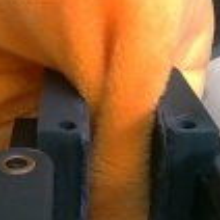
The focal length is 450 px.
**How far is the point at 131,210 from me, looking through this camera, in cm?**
9.2 centimetres

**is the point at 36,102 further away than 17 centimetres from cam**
No

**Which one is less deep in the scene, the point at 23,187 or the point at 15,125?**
The point at 23,187

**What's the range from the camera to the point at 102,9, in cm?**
7.8 centimetres

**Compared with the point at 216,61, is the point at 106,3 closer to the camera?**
Yes

